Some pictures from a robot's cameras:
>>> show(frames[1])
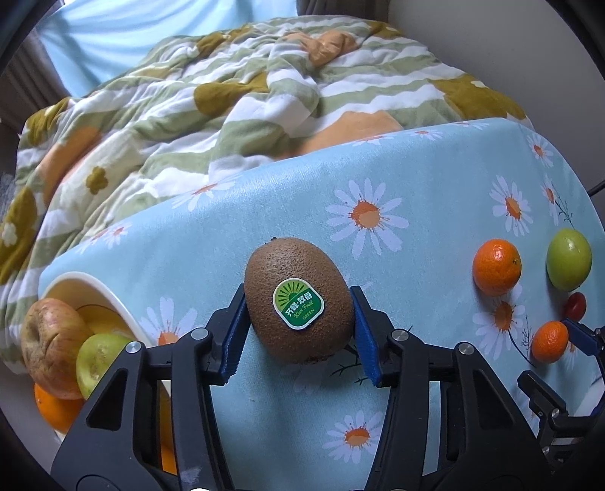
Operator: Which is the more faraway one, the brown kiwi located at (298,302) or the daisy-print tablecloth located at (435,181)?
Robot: The daisy-print tablecloth
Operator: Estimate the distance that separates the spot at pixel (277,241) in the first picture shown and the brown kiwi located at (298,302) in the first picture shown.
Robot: Approx. 0.034 m
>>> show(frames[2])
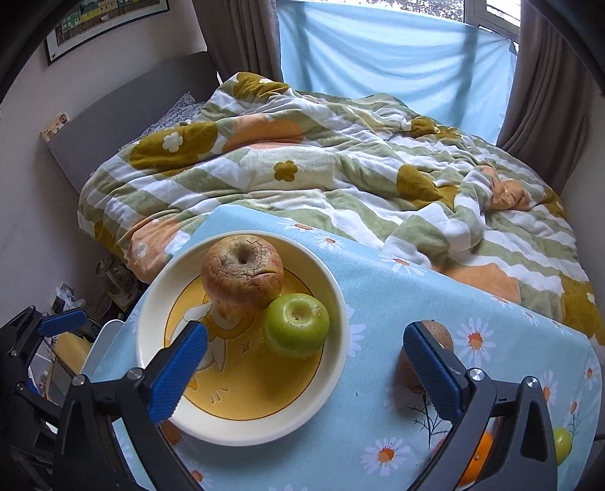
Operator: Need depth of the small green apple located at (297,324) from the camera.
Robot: Approx. 0.155 m
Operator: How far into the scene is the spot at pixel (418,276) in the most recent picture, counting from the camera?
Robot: Approx. 0.227 m
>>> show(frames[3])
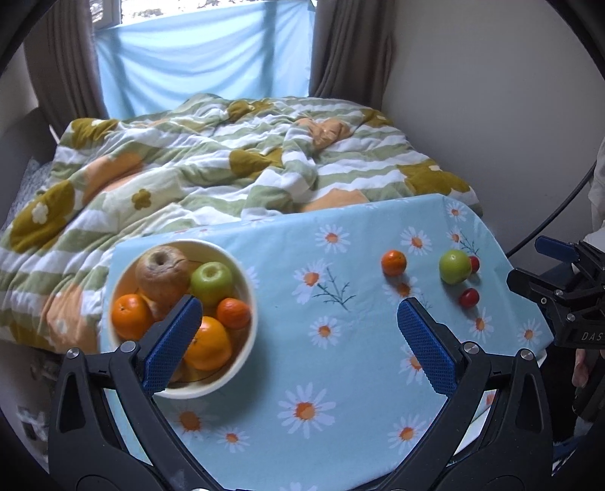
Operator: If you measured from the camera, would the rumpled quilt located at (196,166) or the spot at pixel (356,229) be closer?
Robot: The spot at pixel (356,229)
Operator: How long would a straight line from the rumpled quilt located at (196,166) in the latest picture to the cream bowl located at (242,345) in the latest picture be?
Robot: Approx. 0.595 m
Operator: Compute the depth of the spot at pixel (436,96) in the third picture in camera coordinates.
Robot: Approx. 0.811 m
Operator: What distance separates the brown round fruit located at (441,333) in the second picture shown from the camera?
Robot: Approx. 0.156 m
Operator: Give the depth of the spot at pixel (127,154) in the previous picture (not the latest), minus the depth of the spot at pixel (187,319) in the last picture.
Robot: 0.516 m
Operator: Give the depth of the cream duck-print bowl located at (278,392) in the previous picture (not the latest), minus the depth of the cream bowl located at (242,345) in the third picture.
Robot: -0.051 m
